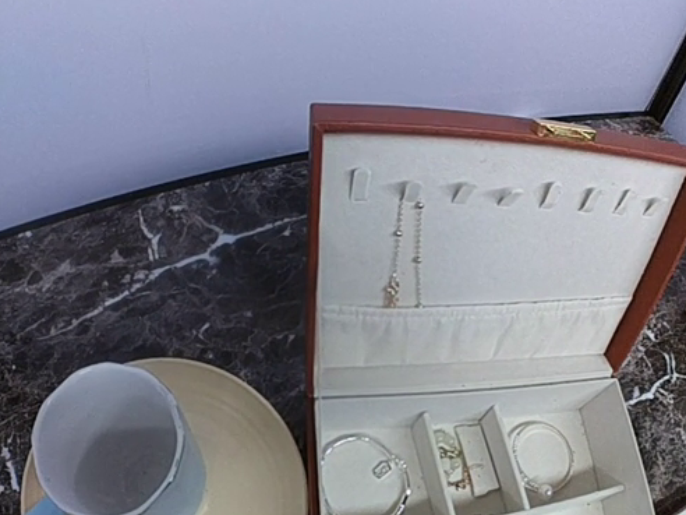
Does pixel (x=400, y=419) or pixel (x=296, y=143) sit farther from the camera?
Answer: Pixel (x=296, y=143)
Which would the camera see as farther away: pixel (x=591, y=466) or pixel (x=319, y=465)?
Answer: Pixel (x=591, y=466)
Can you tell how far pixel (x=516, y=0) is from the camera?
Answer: 48.5 cm
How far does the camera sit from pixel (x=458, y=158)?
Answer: 22.2 cm
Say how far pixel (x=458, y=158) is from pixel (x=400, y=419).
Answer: 18.5 cm
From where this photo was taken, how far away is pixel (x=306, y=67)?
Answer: 46.2 cm
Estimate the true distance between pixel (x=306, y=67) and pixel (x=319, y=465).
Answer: 37.5 cm
